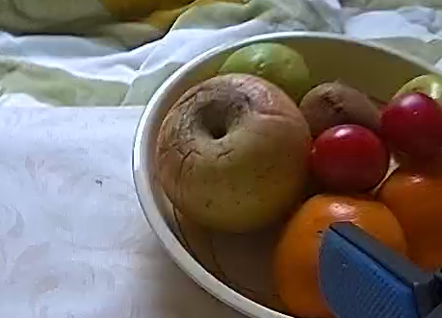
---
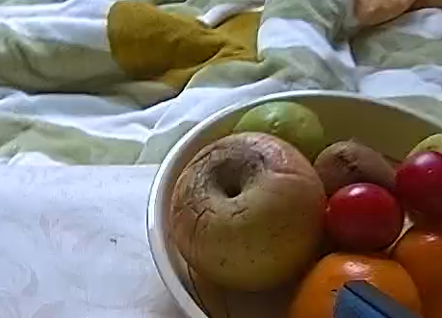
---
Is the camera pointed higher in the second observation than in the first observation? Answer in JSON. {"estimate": "yes"}
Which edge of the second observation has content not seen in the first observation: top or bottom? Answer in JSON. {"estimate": "top"}
